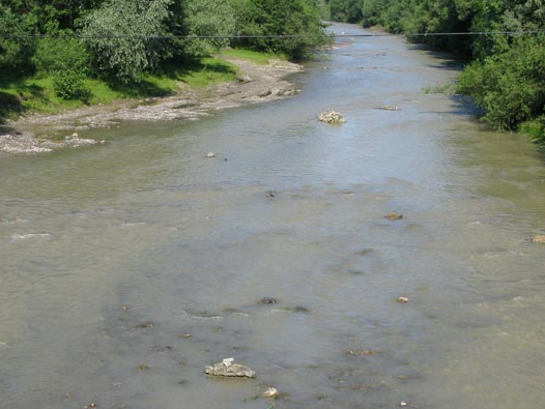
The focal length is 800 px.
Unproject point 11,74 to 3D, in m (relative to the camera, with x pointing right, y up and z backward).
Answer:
(-14.15, 7.09, -43.00)

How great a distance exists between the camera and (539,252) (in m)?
20.9

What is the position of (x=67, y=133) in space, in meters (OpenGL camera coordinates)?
(-9.65, 3.38, -37.47)

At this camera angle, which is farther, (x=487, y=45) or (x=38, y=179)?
(x=487, y=45)

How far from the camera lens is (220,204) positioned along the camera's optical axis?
1014 inches

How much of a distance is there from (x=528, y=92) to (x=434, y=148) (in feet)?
18.4

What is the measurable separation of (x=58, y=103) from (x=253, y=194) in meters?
19.3

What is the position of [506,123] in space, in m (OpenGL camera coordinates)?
(11.07, 3.84, -37.94)

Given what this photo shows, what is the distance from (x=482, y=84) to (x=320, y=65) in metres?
32.6

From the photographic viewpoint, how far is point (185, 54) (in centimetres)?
5367

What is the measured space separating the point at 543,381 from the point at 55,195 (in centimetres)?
1756

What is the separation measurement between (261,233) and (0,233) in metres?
7.28

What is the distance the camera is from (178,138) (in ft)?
121

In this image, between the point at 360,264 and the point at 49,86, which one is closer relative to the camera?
the point at 360,264

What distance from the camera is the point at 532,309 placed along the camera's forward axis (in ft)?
56.6

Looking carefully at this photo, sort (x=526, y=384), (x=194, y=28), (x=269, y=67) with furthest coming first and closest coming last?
1. (x=269, y=67)
2. (x=194, y=28)
3. (x=526, y=384)

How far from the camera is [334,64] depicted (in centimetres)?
7355

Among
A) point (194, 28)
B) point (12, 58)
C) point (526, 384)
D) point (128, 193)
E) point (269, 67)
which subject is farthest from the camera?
point (269, 67)

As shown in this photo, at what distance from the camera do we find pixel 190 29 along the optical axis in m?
51.3

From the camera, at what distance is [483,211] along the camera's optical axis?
24939 mm

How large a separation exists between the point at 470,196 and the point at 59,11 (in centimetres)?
2959

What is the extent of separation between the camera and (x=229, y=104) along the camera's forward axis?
47914 millimetres

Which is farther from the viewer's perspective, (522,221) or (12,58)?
(12,58)
